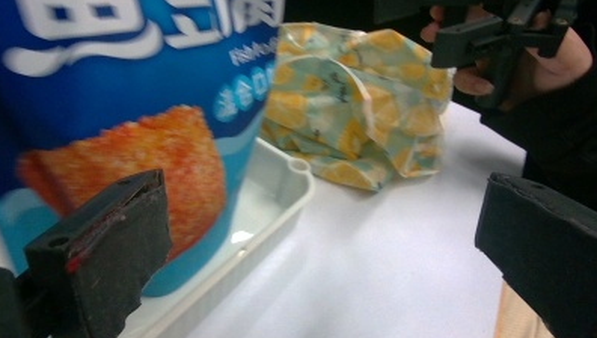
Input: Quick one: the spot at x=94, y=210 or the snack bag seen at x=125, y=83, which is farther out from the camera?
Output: The snack bag seen at x=125, y=83
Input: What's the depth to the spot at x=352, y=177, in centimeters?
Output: 27.7 cm
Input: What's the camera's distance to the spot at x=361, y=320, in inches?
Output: 7.6 in
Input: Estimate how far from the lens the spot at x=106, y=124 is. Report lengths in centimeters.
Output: 10.5 cm
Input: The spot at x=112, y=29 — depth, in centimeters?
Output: 10.0 cm
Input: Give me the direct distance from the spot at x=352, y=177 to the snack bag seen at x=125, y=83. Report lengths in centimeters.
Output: 20.2 cm
